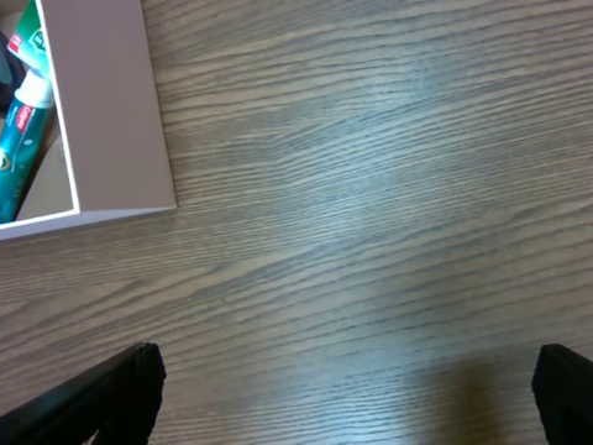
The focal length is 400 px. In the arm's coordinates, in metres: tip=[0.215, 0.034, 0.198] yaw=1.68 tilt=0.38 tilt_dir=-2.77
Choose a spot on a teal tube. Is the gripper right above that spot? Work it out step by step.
Teal tube: pixel (11, 162)
Where the gripper would land: (372, 250)
Gap right in the image ≈ -0.280 m
Gap up in the image ≈ 0.066 m
Image right, in the arm's axes = (cos(yaw), sin(yaw)) = (cos(1.68), sin(1.68)) = (-0.109, 0.994)
Image up, in the arm's axes = (-sin(yaw), cos(yaw)) = (-0.994, -0.109)
Move = gap right · image right + gap up · image up = -0.280 · (-0.109, 0.994) + 0.066 · (-0.994, -0.109) = (-0.035, -0.286) m
New position = tip + move = (0.215, 0.034) + (-0.035, -0.286) = (0.180, -0.252) m
Distance to move = √((-0.035)² + (-0.286)²) = 0.288 m
Lined up (within 0.02 m)? 0.288 ≥ 0.02, so no
